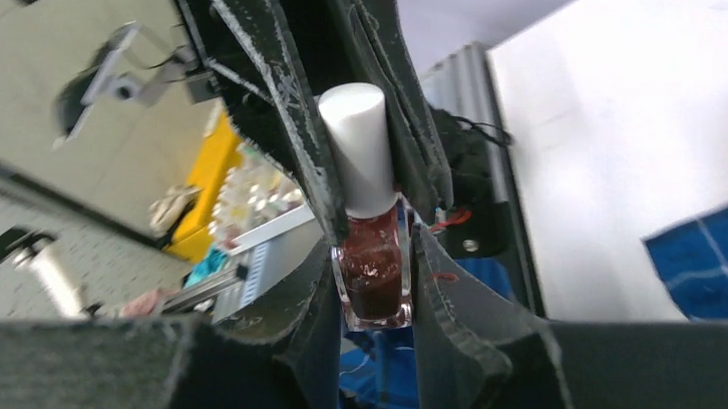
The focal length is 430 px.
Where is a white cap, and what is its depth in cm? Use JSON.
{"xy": [353, 112], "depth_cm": 9.3}
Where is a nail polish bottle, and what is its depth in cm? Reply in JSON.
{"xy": [370, 258], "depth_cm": 10.7}
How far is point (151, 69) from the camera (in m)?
0.733
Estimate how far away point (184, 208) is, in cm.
233.3
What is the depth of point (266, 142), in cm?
13.7
